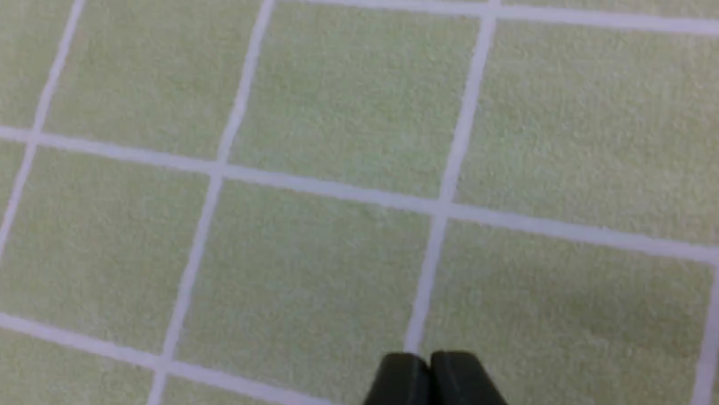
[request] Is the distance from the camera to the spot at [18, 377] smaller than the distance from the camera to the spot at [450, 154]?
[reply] No.
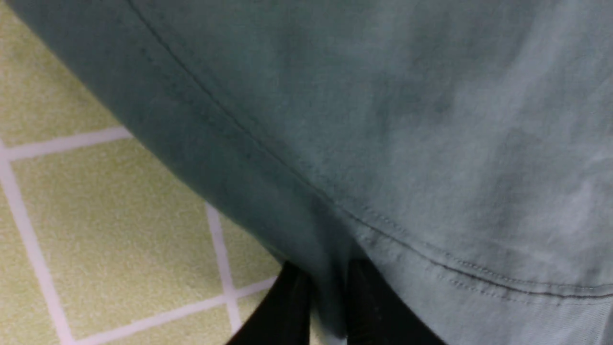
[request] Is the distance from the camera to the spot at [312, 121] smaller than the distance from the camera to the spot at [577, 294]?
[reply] Yes.
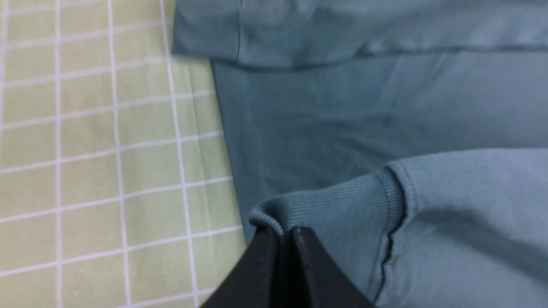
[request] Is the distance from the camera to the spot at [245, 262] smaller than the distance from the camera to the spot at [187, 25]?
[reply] Yes.
